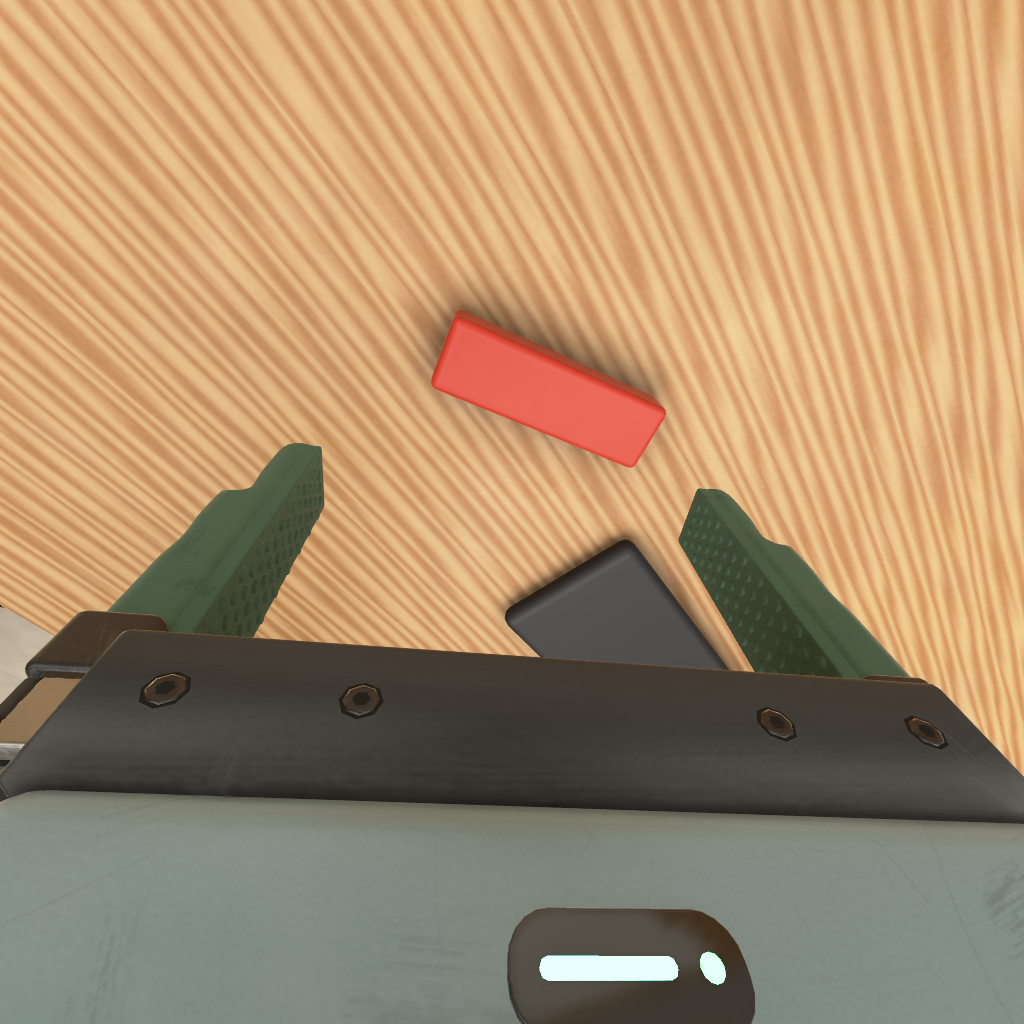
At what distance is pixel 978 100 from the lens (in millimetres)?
299

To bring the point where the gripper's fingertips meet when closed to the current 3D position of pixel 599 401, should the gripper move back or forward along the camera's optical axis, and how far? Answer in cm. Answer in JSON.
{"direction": "forward", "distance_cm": 19.2}

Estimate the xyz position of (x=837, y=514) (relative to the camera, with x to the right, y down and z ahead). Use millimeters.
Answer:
(288, 2, 447)

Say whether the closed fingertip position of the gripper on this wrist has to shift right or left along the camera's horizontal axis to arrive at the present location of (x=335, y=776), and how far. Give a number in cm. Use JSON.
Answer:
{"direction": "left", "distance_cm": 1.7}

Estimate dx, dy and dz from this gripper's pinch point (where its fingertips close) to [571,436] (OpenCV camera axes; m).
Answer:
(0.042, -0.049, 0.204)

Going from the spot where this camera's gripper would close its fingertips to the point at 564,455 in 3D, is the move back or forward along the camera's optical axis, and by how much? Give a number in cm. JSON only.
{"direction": "forward", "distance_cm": 25.0}

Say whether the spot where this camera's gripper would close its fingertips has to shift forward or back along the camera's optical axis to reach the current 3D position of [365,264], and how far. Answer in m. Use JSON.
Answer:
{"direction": "forward", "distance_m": 0.173}

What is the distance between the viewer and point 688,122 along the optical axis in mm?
297

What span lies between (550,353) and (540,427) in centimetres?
5.0

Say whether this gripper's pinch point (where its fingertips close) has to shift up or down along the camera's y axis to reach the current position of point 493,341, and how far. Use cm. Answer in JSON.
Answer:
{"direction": "up", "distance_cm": 10.4}

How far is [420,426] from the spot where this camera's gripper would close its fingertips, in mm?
249

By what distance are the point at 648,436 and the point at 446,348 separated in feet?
0.501

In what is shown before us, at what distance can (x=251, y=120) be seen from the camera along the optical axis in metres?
0.286

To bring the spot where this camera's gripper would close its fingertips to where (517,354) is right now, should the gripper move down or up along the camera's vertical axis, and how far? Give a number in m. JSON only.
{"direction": "up", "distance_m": 0.097}

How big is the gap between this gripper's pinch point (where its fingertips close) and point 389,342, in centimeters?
24.4

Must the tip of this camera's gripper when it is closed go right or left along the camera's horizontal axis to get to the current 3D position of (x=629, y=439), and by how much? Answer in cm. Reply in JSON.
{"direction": "right", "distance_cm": 8.4}

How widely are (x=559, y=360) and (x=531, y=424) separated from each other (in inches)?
1.83

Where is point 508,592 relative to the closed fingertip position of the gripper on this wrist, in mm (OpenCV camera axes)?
(-3, 80, 319)

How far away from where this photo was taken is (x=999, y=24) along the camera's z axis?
282 millimetres

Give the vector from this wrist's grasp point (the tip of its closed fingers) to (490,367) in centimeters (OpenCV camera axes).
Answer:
(-1.4, -8.9, 17.7)
